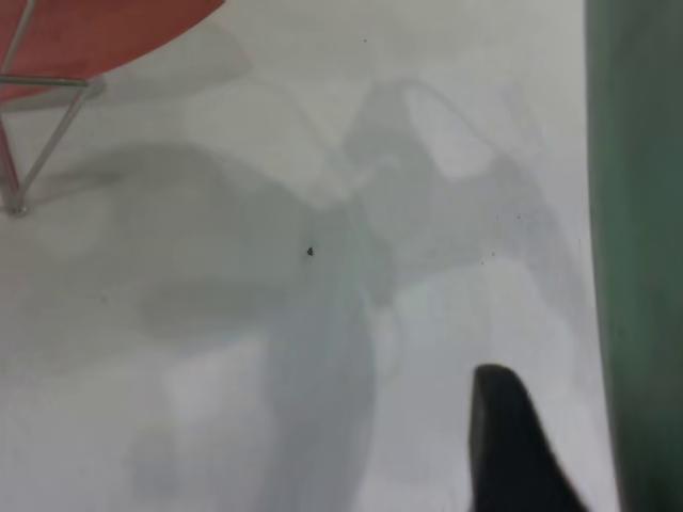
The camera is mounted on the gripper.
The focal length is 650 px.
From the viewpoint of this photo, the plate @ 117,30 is 23.7 centimetres away.
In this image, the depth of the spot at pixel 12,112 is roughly 25.3 centimetres.
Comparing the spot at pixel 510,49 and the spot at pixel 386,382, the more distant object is the spot at pixel 510,49.
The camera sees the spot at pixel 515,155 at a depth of 51.6 centimetres.
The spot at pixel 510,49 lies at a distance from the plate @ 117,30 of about 39.5 centimetres.
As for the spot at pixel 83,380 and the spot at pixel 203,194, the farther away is the spot at pixel 203,194.
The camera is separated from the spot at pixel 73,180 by 26.5 centimetres.
